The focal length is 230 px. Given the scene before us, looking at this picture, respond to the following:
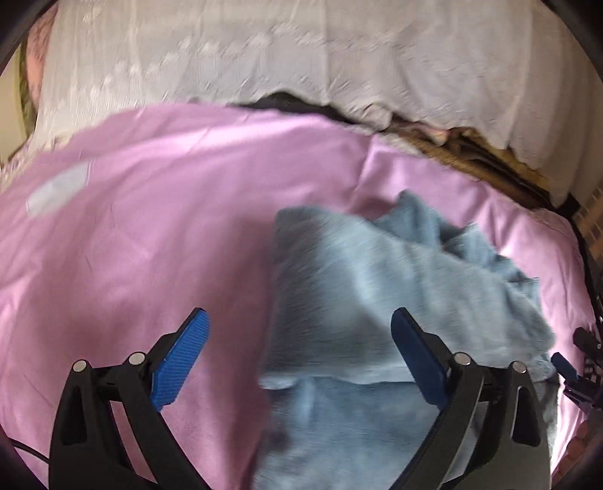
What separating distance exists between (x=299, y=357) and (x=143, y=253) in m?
0.160

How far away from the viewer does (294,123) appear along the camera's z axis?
361mm

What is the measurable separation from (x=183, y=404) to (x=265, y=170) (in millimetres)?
271

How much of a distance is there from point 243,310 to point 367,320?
8.9 centimetres

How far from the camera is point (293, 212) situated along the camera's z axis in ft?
0.630

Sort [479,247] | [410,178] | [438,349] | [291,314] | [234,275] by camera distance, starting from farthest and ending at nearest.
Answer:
[410,178] → [479,247] → [234,275] → [291,314] → [438,349]

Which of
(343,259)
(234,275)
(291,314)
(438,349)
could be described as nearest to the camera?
(438,349)

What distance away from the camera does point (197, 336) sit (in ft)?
0.312

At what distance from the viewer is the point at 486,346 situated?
124 mm

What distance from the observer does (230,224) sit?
0.722 ft

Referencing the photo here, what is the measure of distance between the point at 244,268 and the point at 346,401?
12.8cm

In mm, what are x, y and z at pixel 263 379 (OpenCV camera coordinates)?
(-20, 73, 112)

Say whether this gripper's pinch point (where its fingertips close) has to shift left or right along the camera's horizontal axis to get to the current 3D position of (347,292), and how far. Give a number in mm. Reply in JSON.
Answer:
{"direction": "right", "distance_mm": 30}

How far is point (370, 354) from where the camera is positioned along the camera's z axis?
4.52 inches

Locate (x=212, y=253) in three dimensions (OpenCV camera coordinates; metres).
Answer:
(-0.076, 0.006, 0.192)

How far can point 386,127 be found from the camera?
45.6 centimetres

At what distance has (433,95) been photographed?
1.156ft

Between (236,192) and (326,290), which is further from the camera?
(236,192)

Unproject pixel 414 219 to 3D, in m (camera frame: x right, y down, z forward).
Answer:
(0.117, -0.028, 0.215)

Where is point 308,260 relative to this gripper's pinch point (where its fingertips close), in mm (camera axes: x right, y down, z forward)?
(6, -26, 22)

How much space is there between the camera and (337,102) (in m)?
0.435

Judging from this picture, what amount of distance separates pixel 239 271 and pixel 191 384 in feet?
0.325

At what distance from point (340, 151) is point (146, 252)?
295 millimetres

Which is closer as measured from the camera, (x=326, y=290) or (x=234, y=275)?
(x=326, y=290)

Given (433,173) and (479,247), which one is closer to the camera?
(479,247)

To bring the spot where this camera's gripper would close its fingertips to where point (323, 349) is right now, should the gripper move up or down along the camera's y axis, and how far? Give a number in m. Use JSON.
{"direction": "down", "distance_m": 0.021}

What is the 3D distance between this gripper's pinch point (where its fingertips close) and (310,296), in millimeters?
10
